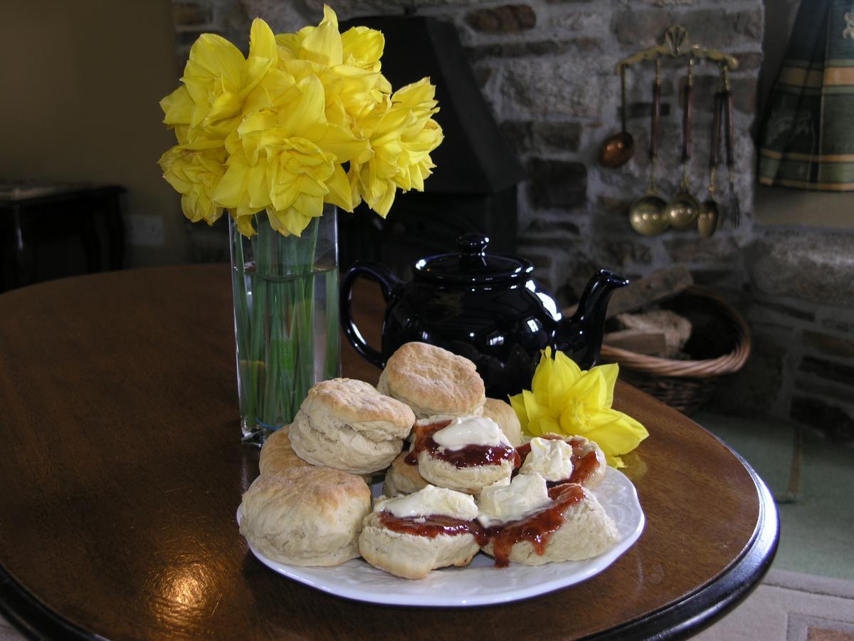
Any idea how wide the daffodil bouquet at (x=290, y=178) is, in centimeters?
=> around 18.2 centimeters
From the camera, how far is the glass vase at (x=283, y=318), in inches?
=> around 38.2 inches
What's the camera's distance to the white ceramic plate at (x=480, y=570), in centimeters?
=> around 81.2 centimeters
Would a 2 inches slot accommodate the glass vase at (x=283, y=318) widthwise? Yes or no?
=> no
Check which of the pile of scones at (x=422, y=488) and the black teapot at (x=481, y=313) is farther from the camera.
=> the black teapot
